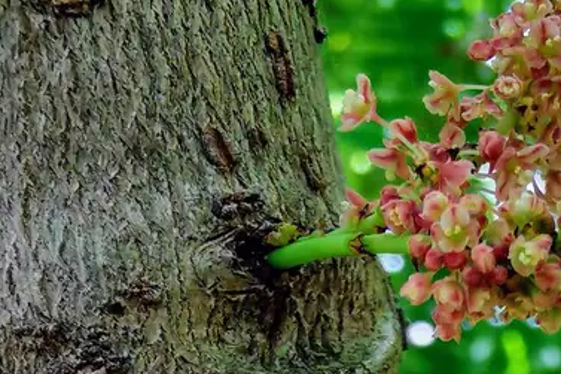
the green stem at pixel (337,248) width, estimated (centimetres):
0.3
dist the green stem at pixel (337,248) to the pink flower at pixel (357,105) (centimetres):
2.5
